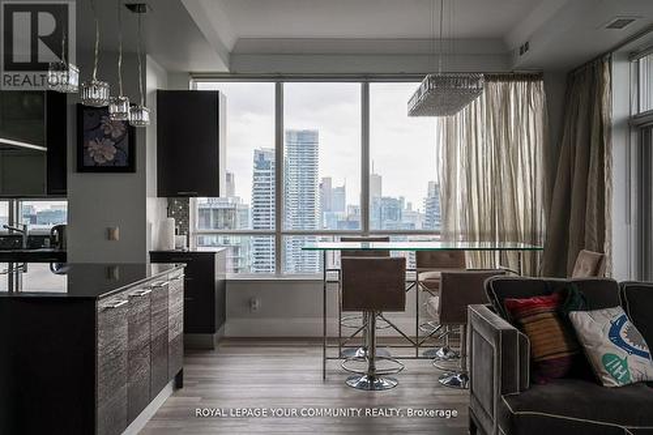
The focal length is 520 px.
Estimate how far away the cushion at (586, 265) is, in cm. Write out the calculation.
Edges: (573, 265), (605, 265)
Actual span ≈ 22.7 cm
Apparent span = 605 - 573 = 32 px
Depth = focal length × actual span / apparent span = 520 × 22.7 / 32 = 368.9 cm
